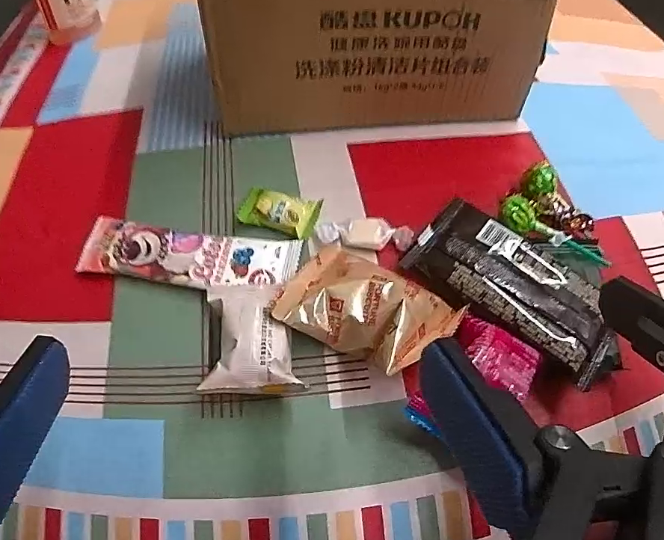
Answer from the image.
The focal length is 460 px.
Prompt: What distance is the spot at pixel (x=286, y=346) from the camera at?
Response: 20 centimeters

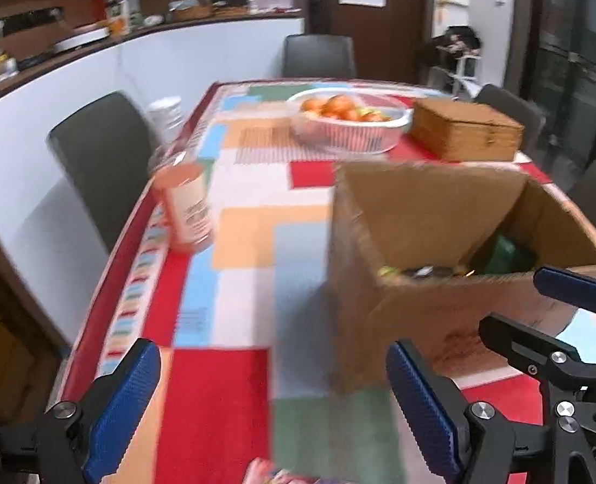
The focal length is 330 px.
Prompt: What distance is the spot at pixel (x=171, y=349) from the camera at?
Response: 31 centimeters

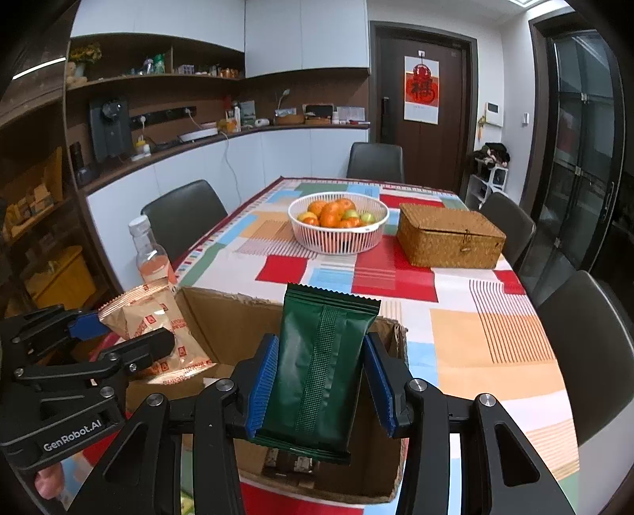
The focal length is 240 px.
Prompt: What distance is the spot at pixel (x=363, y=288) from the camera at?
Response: 46 centimeters

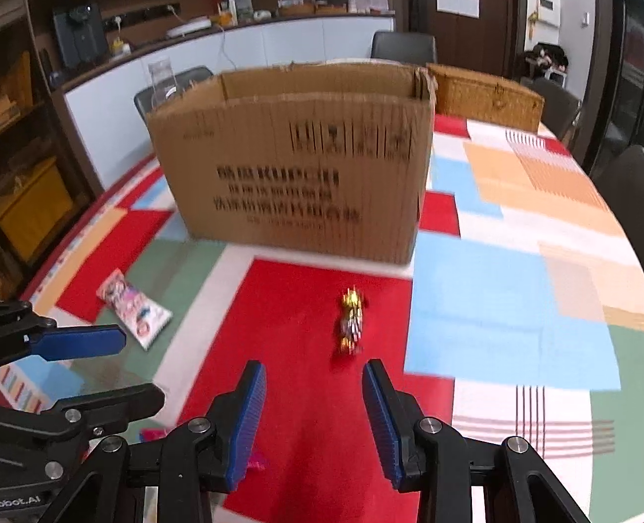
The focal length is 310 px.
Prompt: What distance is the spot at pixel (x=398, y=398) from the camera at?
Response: 9 centimeters

